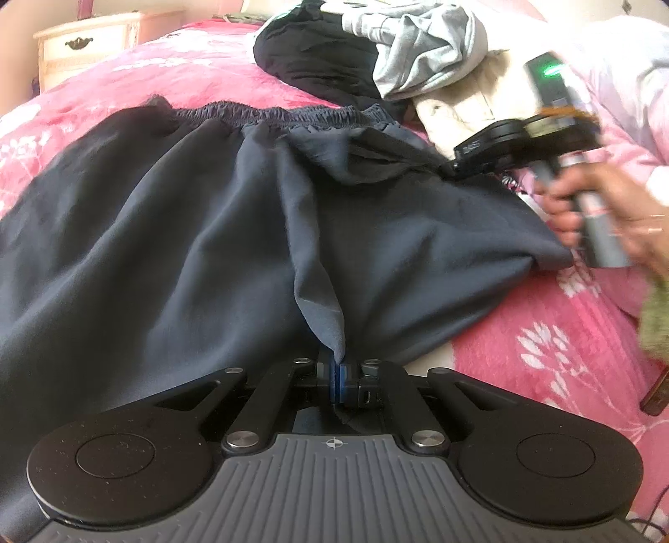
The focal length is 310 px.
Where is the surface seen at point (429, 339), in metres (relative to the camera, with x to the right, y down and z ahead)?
(0.053, 0.036, 0.171)

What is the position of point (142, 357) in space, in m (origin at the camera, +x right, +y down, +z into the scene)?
(-0.086, 0.036, 0.116)

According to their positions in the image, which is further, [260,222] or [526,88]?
[526,88]

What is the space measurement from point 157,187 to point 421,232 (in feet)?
0.565

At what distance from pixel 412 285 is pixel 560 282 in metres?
0.203

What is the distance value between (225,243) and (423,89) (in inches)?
15.09

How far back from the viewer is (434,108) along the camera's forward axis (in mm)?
394

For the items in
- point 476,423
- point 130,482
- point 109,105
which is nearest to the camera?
point 130,482

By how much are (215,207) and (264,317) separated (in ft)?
0.273

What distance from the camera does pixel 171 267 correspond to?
14.6cm

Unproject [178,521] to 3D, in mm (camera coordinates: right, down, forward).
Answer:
(-26, 40, 34)

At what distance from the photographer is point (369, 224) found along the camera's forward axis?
0.667 feet

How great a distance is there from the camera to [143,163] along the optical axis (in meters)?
0.189

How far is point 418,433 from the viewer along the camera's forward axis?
0.061 metres

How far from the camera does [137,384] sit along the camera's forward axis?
0.109 m

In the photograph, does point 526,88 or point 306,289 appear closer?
point 306,289

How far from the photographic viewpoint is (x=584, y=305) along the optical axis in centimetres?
25.5

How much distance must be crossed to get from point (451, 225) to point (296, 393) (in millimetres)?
171

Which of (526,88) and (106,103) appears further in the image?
(526,88)

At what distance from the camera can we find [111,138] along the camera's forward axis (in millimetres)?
180

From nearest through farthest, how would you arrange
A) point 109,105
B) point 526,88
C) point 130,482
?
point 130,482
point 109,105
point 526,88

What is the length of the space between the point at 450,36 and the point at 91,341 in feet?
1.577

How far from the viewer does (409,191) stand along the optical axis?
0.232m
